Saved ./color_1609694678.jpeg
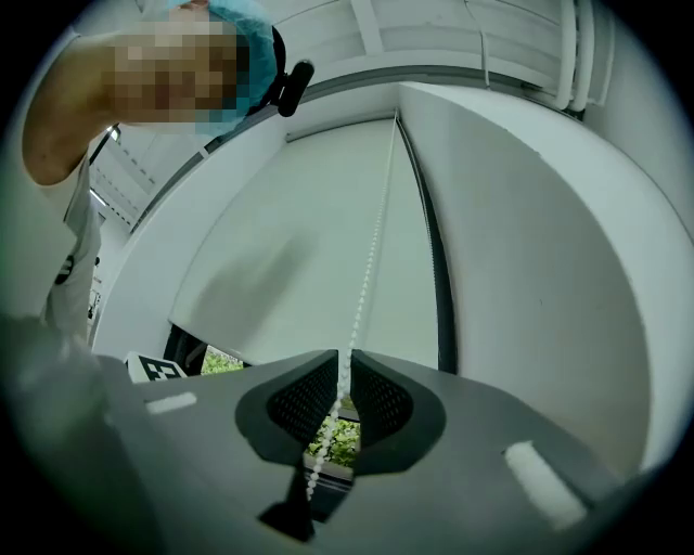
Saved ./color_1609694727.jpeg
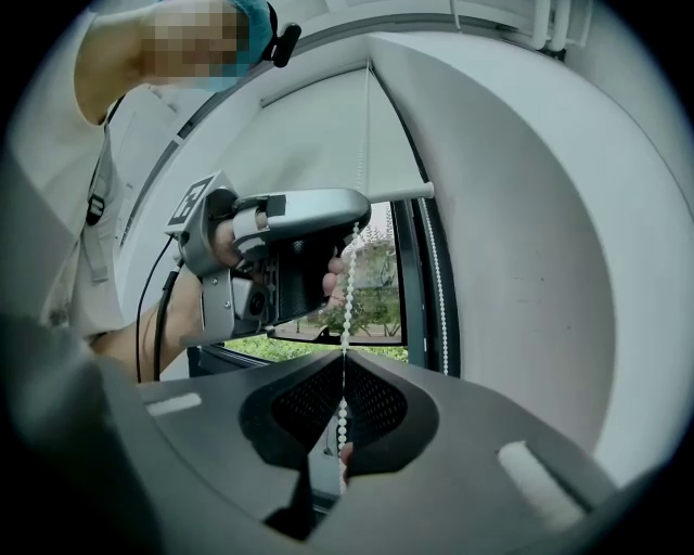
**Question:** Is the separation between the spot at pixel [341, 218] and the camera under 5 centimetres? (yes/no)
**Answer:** no

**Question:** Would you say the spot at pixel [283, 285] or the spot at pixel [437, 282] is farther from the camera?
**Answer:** the spot at pixel [437, 282]

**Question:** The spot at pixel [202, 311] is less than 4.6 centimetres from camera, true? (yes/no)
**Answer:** no

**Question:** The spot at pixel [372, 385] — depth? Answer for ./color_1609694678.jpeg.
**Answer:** approximately 7.8 centimetres

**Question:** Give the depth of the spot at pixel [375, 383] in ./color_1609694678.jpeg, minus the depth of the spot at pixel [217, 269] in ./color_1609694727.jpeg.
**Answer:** -2.9 centimetres

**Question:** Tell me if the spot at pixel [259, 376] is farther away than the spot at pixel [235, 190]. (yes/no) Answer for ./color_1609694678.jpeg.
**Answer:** no

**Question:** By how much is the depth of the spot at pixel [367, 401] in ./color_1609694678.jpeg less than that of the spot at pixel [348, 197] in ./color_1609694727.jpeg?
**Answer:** 3.4 centimetres

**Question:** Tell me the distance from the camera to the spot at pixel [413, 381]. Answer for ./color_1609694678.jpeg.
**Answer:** approximately 6.5 centimetres

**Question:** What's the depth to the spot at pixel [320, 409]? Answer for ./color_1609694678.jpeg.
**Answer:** approximately 8.3 centimetres

